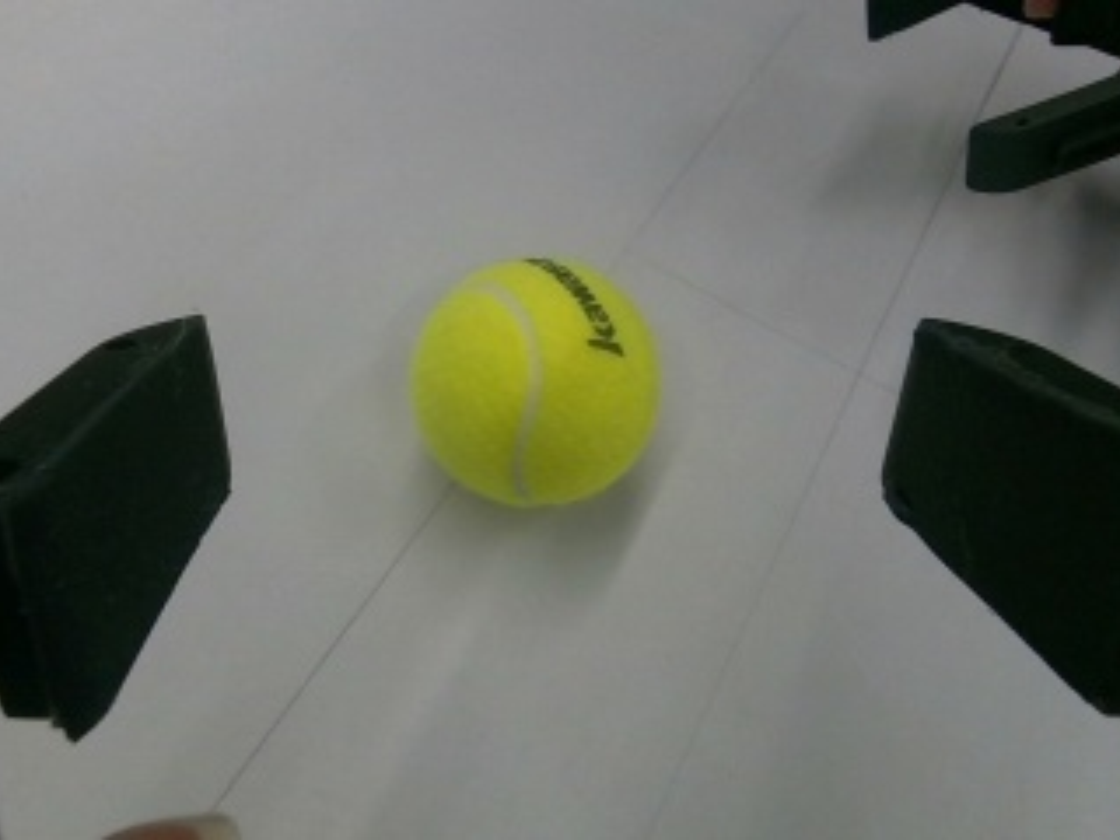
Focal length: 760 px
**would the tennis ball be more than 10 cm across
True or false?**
False.

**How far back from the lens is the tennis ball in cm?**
17.7 cm.

